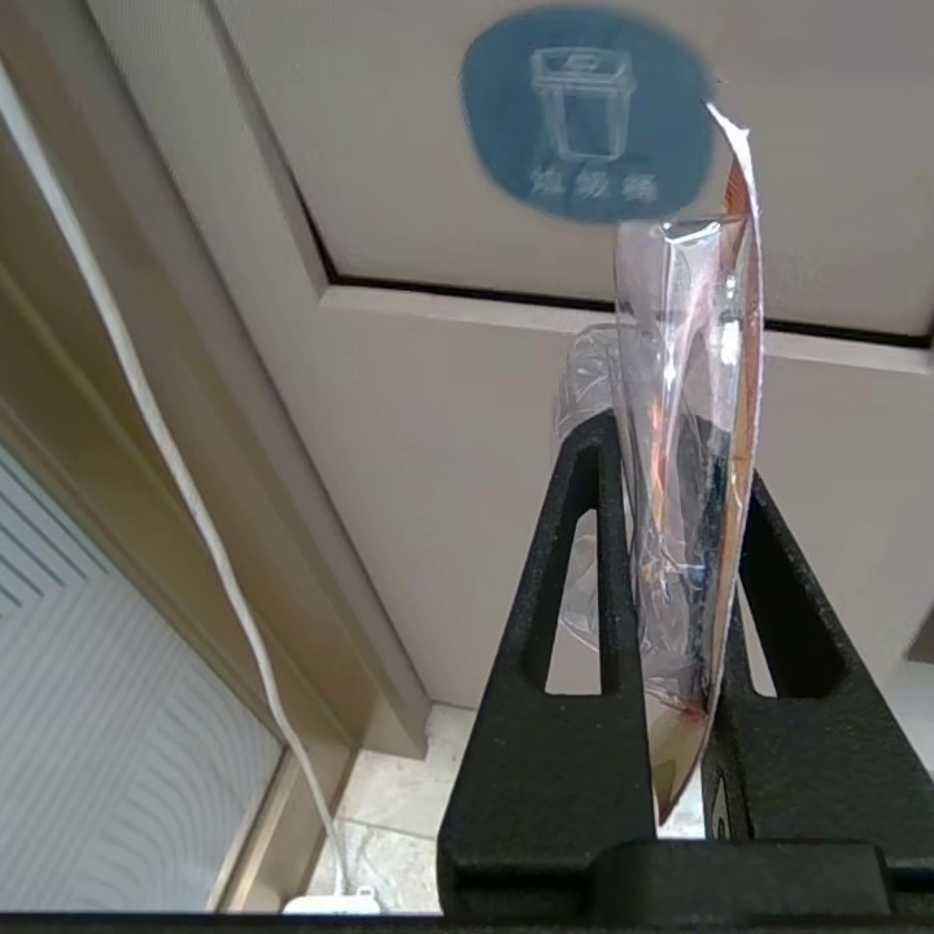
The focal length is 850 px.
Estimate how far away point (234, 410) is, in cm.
47.0
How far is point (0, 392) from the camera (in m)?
0.412
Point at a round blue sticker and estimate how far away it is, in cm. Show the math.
Location: (584, 86)
Endpoints: (466, 115), (706, 115)
Span in pixels = 706 − 466 = 240 px
Physical span ≈ 9.4 cm
Distance = focal length × physical span / span in pixels = 850 × 9.4 / 240 = 33.3 cm
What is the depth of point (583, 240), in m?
0.381
